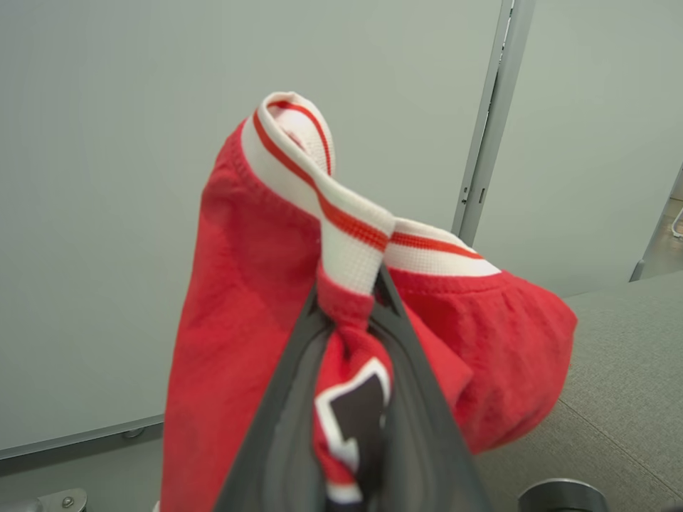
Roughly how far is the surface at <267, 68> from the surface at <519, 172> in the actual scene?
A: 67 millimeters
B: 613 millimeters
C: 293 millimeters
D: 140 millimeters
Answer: B
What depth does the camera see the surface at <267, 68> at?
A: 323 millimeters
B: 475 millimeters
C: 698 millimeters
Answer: B
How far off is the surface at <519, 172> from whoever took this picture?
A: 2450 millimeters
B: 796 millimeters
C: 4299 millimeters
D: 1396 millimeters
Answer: B
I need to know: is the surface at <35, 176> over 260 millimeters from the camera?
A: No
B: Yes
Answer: B
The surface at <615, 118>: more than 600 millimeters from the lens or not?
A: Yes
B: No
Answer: A
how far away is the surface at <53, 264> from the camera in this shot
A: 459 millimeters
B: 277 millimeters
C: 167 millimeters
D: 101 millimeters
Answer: A
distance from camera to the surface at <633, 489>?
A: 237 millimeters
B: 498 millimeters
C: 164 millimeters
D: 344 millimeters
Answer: D
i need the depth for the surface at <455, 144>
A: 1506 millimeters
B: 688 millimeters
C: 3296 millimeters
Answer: B
